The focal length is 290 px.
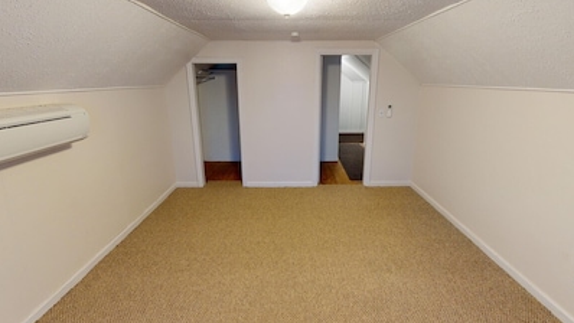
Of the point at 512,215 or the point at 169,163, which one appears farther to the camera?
the point at 169,163

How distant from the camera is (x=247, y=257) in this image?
2.49m

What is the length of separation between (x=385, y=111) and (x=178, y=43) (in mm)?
2531

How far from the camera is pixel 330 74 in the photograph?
4.43 m

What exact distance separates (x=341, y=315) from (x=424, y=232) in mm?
1345

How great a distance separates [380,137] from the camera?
3.68 meters

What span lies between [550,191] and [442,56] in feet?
4.37

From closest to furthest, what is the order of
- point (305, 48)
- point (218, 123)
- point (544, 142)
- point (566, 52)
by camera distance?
point (566, 52) < point (544, 142) < point (305, 48) < point (218, 123)

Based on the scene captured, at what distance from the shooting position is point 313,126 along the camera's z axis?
369 centimetres

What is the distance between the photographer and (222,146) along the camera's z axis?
16.5 ft

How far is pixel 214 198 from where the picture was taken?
3.64 meters

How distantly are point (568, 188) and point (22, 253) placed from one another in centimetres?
330

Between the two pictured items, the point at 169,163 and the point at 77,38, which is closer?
the point at 77,38

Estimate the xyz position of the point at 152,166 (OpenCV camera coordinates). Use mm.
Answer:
(-1523, 23, 3304)

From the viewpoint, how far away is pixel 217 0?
1.74 meters

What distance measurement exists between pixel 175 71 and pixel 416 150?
317 cm

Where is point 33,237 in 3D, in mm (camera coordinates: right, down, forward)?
(-1554, 445, 1847)

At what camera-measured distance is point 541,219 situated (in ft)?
6.37

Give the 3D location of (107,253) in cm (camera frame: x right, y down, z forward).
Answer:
(-151, 75, 254)

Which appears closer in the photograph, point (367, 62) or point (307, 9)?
point (307, 9)

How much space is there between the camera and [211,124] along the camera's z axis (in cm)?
493

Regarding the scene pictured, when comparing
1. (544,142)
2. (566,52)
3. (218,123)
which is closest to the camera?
(566,52)

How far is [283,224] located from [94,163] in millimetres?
1765
